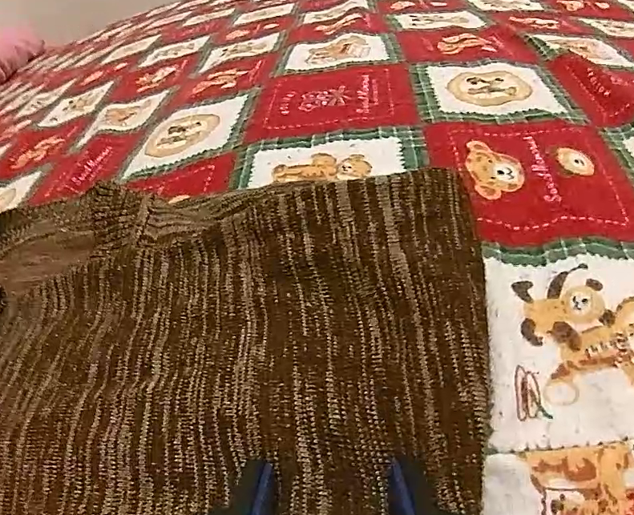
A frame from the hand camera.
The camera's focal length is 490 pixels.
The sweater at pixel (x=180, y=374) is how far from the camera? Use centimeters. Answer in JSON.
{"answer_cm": 13.4}
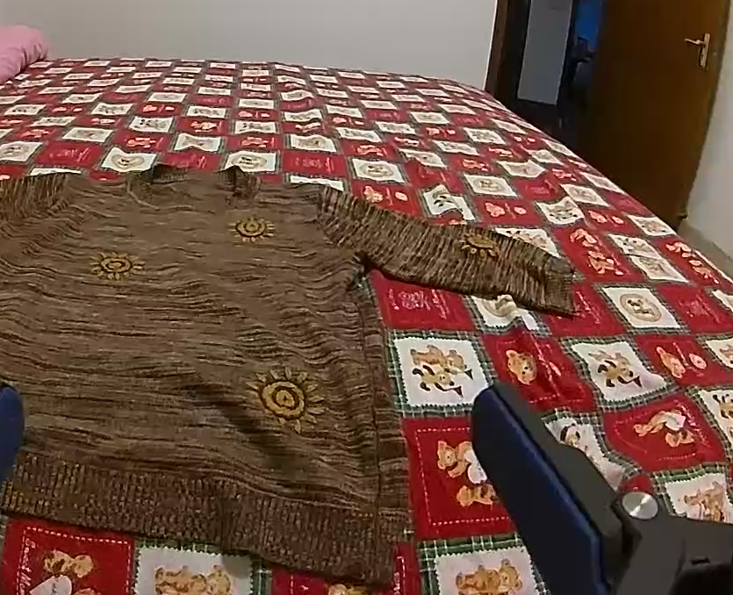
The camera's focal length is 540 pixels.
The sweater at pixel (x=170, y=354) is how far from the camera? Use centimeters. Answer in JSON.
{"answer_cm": 38.0}
